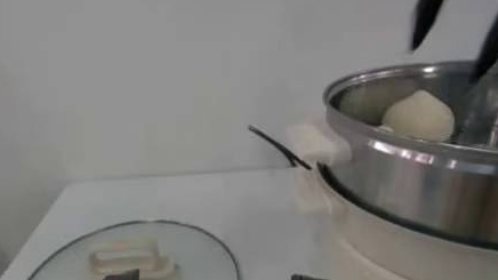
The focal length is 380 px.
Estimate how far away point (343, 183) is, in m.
0.337
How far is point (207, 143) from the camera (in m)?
0.711
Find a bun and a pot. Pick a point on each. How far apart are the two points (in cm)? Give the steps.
Bun: pixel (418, 114), depth ≈ 41.6 cm
Pot: pixel (434, 193), depth ≈ 26.2 cm
Gap in the image plane ≈ 11.8 cm
Depth gap = 41.6 - 26.2 = 15.4 cm
Distance = √(gap in the image plane² + depth gap²) = √(11.8² + 15.4²) = 19.4 cm
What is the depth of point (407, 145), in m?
0.266
